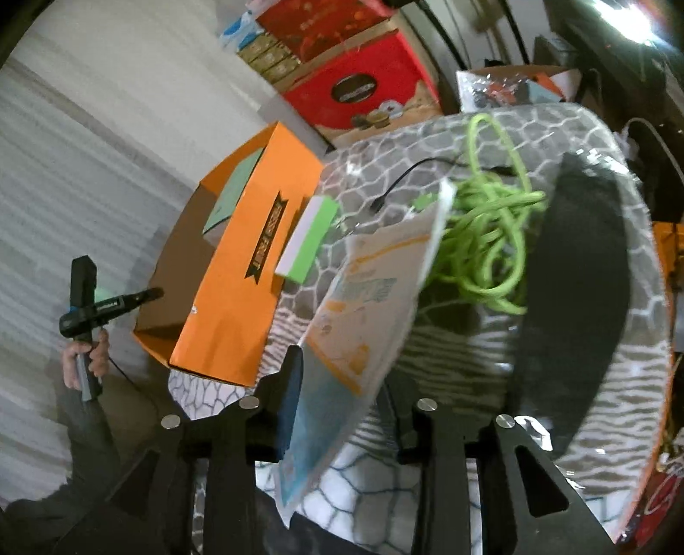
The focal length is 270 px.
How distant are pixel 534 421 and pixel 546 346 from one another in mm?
43

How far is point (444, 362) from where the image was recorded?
0.151 meters

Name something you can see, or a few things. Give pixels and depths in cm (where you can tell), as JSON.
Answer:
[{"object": "coiled green cable", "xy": [483, 239]}, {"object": "patterned blanket", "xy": [471, 365], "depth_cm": 14.0}]

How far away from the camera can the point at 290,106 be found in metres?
0.663

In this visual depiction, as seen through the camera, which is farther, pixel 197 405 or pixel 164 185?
pixel 164 185

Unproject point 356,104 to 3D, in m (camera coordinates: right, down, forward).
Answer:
(0.038, -0.422, 0.548)

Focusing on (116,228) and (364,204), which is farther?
(116,228)

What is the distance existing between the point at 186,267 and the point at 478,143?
457 millimetres

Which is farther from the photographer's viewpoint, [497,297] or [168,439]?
[497,297]

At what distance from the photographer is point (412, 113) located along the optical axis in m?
0.539

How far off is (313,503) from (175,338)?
13.88 inches

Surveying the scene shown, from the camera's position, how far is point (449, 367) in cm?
14.7

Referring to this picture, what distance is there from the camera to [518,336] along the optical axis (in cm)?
13.0

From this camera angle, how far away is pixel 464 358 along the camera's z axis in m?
0.145

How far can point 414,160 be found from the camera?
0.247m

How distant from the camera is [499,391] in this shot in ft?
0.402

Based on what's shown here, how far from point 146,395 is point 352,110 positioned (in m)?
0.873

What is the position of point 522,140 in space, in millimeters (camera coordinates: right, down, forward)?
(167, -127, 179)
